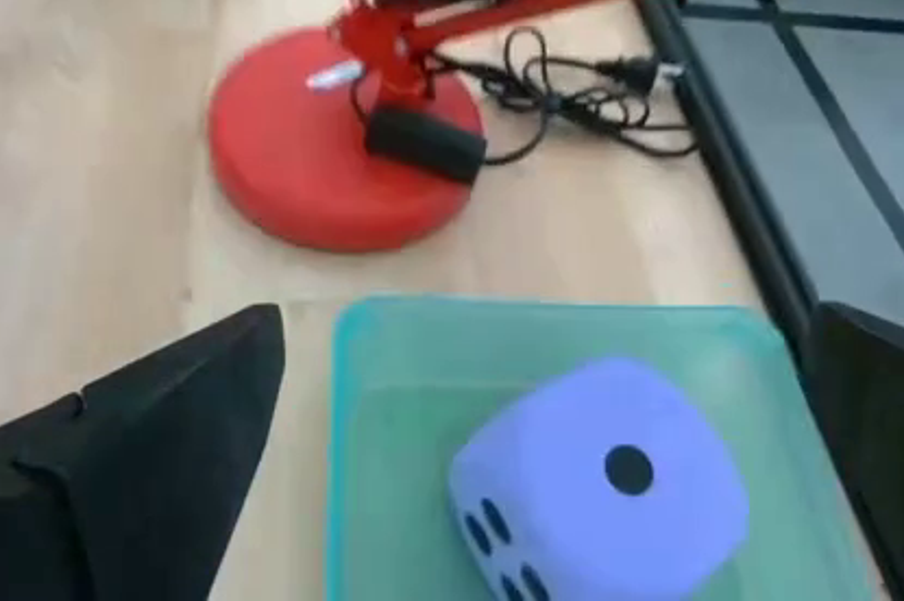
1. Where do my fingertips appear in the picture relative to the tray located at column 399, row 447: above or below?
In the picture, the fingertips are above the tray located at column 399, row 447.
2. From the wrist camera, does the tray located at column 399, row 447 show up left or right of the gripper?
Left, as far as I can tell.
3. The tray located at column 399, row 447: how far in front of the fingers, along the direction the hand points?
Around 149 mm forward.
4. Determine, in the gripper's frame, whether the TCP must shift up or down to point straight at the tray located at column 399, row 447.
It's down in the gripper's frame.
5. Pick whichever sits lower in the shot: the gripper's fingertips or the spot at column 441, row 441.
In the shot, the spot at column 441, row 441 appears lower than the gripper's fingertips.
